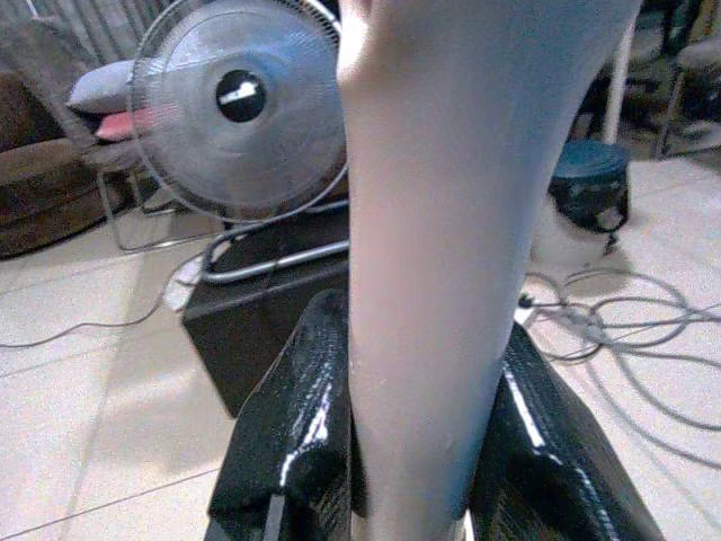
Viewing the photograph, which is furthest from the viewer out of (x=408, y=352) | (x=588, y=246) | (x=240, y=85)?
(x=588, y=246)

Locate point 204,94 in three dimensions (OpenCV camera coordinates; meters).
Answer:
(-0.254, -0.284, 0.728)

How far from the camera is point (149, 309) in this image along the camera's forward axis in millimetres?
1243

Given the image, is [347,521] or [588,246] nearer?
[347,521]

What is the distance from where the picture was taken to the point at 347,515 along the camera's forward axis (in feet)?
0.208

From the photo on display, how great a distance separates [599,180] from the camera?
988mm

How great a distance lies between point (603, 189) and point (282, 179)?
0.695m

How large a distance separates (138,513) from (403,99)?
36.98 inches

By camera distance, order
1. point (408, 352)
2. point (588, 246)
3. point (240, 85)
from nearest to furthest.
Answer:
point (408, 352) < point (240, 85) < point (588, 246)

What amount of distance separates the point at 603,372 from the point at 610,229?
0.362m

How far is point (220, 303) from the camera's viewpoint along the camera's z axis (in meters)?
0.783

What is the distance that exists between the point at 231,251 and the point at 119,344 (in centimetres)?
48.4

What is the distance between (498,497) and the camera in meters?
0.058

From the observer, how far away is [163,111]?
2.418ft

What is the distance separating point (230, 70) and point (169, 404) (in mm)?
674

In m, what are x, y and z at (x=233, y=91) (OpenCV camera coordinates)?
(-0.206, -0.286, 0.723)

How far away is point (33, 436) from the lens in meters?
0.943

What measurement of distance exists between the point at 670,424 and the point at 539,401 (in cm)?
91.0

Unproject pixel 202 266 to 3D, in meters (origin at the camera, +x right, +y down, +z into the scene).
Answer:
(-0.302, -0.010, 0.858)

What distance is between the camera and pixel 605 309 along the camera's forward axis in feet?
3.292

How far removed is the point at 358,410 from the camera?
63 mm

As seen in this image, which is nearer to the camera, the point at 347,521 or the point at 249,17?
the point at 347,521

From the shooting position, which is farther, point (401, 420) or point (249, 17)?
point (249, 17)
